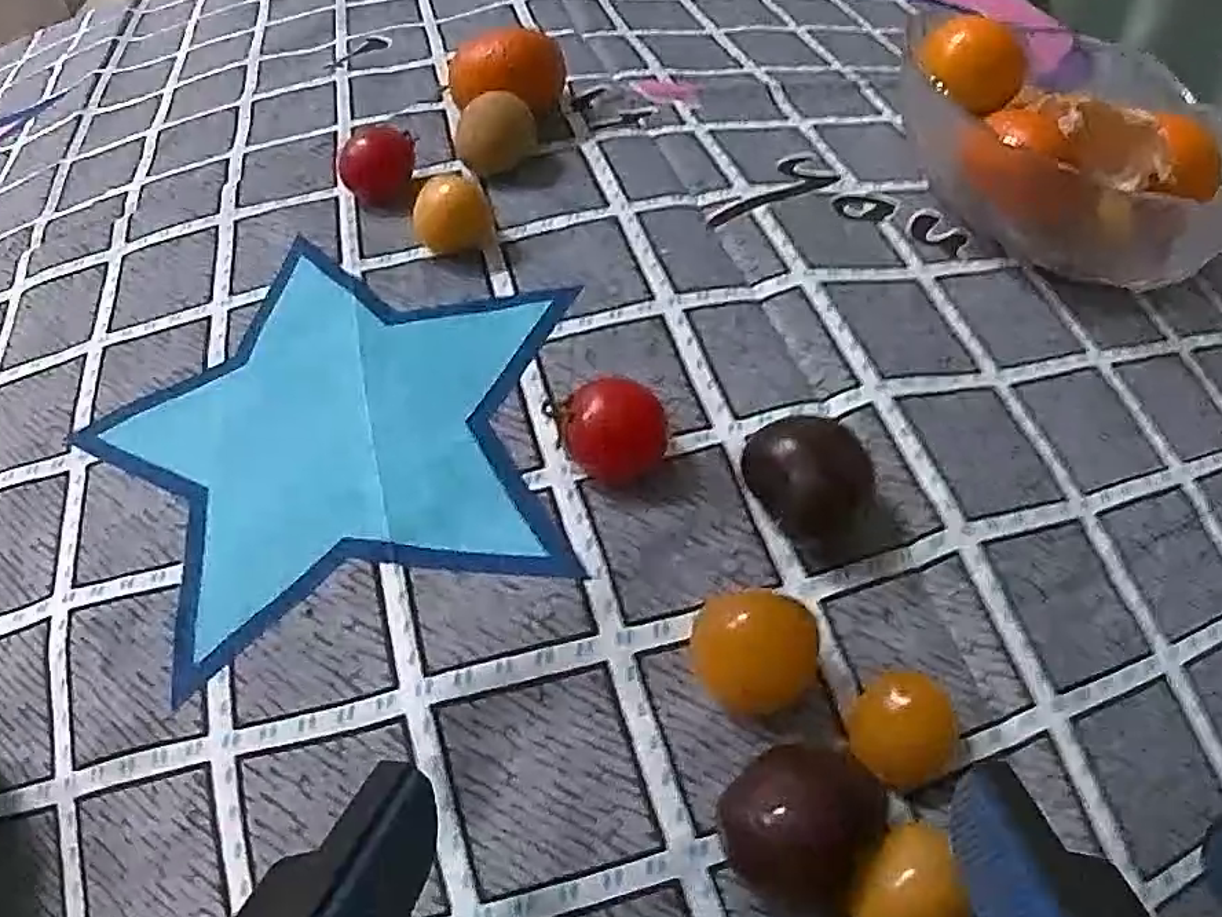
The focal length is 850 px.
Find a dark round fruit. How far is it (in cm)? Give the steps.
Pixel: (809, 468)
Opposite edges: (764, 427), (853, 516)
Apparent size = sqrt((853 - 764)**2 + (516 - 427)**2) = 126 px
Real size ~ 2.5 cm
Depth = focal length * real size / apparent size = 850 * 2.5 / 126 = 16.9 cm
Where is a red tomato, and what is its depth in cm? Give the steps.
Pixel: (611, 419)
Opposite edges: (589, 382), (642, 475)
Apparent size = sqrt((642 - 589)**2 + (475 - 382)**2) = 107 px
Real size ~ 2.2 cm
Depth = focal length * real size / apparent size = 850 * 2.2 / 107 = 17.5 cm
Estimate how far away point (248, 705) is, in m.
0.144
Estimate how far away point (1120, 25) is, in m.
0.661
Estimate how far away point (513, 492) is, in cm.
17.7
